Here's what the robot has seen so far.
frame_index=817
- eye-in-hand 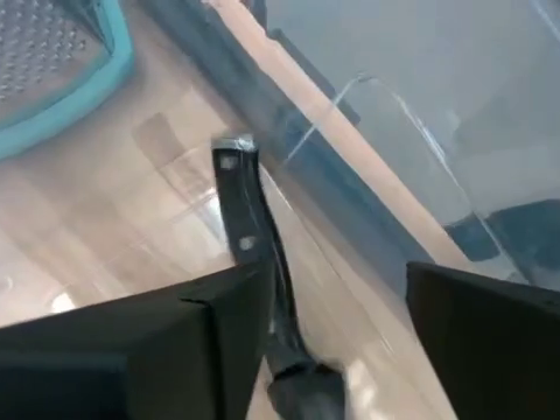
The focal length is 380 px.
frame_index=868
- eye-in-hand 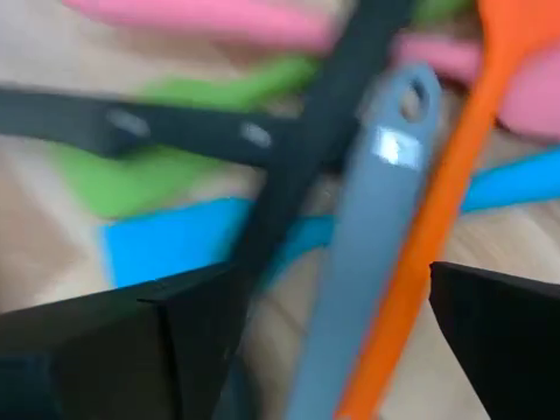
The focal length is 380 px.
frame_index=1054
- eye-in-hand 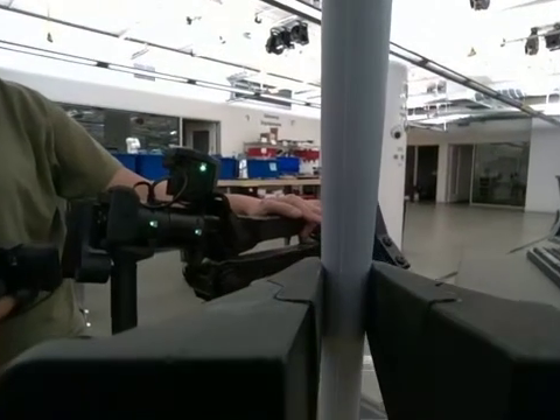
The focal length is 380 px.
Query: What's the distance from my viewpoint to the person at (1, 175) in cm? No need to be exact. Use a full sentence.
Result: The person at (1, 175) appears at a camera distance of 57 cm.
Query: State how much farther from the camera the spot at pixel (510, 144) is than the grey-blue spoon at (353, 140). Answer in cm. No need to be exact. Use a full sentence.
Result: Taking the grey-blue spoon at (353, 140) as the reference, the spot at pixel (510, 144) is farther away by 522 cm.
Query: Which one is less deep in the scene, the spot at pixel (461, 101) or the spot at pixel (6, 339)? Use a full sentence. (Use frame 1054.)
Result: Between the spot at pixel (6, 339) and the spot at pixel (461, 101), the nearer to the camera turns out to be the spot at pixel (6, 339).
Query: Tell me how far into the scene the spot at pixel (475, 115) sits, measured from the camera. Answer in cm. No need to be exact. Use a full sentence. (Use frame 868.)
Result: The camera is separated from the spot at pixel (475, 115) by 12 cm.
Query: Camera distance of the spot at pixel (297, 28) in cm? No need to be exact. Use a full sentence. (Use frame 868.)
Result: Looking through the camera, the spot at pixel (297, 28) is about 12 cm away.
